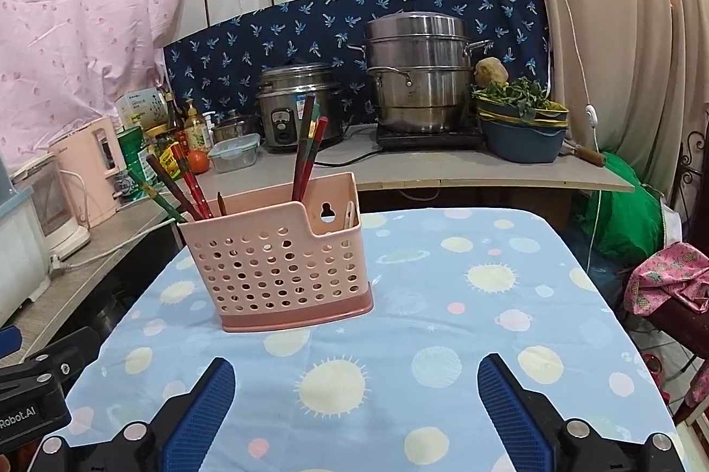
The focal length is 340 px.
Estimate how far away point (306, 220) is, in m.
0.30
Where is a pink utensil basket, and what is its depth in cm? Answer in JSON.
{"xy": [279, 263], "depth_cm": 32.8}
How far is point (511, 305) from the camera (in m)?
0.35
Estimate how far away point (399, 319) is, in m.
0.36
